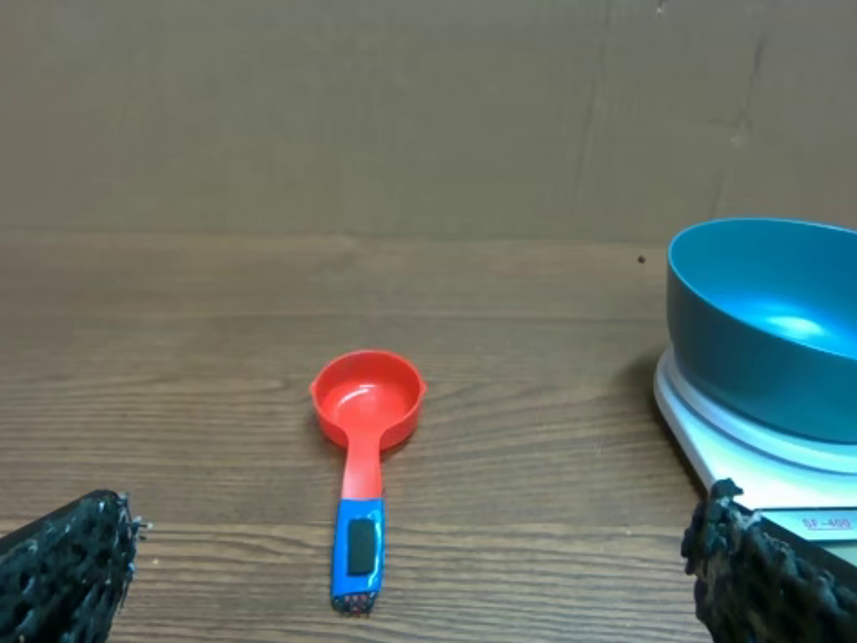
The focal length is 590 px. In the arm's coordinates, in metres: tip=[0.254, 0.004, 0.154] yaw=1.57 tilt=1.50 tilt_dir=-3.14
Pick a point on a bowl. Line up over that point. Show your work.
Bowl: at (836, 327)
Spot straight below the gripper: below the image
Gap right in the image ≈ 0.271 m
Gap up in the image ≈ 0.259 m
Image right, in the arm's axes = (cos(yaw), sin(yaw)) = (cos(1.57), sin(1.57)) = (0.001, 1.000)
Image up, in the arm's axes = (-sin(yaw), cos(yaw)) = (-1.000, 0.001)
Move = gap right * image right + gap up * image up = 0.271 * (0.001, 1.000) + 0.259 * (-1.000, 0.001) = (-0.259, 0.271) m
Goal = tip + move = (0.254, 0.004) + (-0.259, 0.271) = (-0.005, 0.275) m
Length of the move = sqrt((-0.259)^2 + 0.271^2) = 0.375 m
Already lined up (within 0.02 m)? 0.375 >= 0.02, so no
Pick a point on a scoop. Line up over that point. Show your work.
Scoop: at (367, 389)
Spot straight below the gripper: below the image
Gap right in the image ≈ -0.027 m
Gap up in the image ≈ 0.224 m
Image right, in the arm's axes = (cos(yaw), sin(yaw)) = (cos(1.57), sin(1.57)) = (0.001, 1.000)
Image up, in the arm's axes = (-sin(yaw), cos(yaw)) = (-1.000, 0.001)
Move = gap right * image right + gap up * image up = -0.027 * (0.001, 1.000) + 0.224 * (-1.000, 0.001) = (-0.224, -0.027) m
Goal = tip + move = (0.254, 0.004) + (-0.224, -0.027) = (0.030, -0.023) m
Length of the move = sqrt((-0.224)^2 + (-0.027)^2) = 0.226 m
Already lined up (within 0.02 m)? 0.226 >= 0.02, so no
